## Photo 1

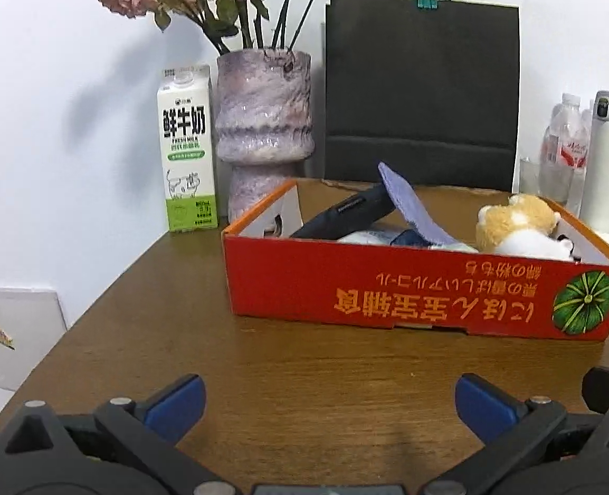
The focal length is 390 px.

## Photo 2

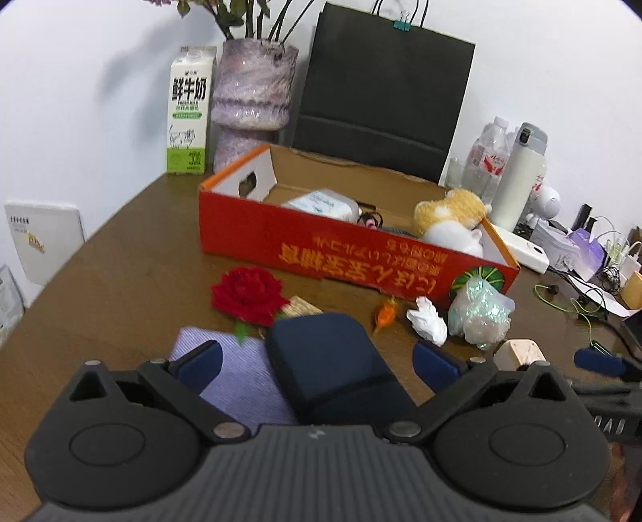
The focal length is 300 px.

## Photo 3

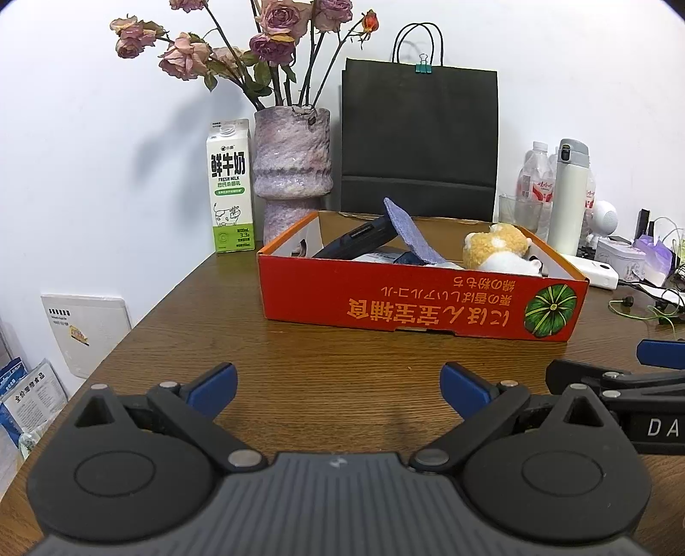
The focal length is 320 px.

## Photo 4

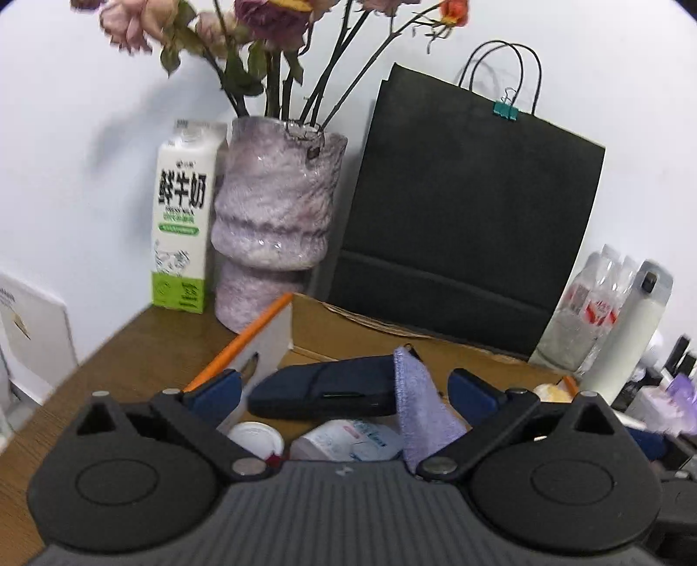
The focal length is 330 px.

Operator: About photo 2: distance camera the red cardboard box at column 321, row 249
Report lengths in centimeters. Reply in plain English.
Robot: Its depth is about 27.4 centimetres.
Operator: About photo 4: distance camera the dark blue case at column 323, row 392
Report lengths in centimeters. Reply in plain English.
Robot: Roughly 22.1 centimetres from the viewpoint.
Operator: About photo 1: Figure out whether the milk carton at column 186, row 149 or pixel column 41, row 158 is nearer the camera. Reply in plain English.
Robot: Looks like the milk carton at column 186, row 149.
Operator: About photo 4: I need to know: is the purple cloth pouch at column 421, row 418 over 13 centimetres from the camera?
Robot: Yep.
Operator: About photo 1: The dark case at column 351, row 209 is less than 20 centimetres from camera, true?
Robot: Nope.
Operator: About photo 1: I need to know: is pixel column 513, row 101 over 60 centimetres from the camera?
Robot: Nope.
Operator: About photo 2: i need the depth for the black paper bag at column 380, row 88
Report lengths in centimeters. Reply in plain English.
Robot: About 40.1 centimetres from the camera.
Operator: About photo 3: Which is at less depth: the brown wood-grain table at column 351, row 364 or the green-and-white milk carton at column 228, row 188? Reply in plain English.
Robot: Closer: the brown wood-grain table
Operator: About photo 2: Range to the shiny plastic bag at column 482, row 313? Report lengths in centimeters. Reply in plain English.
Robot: Maybe 22.8 centimetres.
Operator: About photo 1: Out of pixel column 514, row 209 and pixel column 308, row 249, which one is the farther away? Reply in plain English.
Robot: Looks like pixel column 514, row 209.
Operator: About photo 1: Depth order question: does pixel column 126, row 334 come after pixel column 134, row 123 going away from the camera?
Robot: Nope.
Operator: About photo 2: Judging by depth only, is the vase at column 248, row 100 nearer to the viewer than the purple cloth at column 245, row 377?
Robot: Nope.
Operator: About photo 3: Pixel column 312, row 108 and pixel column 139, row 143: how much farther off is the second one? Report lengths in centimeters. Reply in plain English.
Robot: Just about 12.9 centimetres.
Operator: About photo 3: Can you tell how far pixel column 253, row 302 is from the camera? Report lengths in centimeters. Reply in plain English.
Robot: I'd estimate 36.3 centimetres.
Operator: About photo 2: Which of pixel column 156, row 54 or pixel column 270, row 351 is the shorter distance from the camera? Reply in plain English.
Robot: Pixel column 270, row 351 is closest.
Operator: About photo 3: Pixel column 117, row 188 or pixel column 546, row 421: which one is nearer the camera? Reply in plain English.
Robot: Closer: pixel column 546, row 421
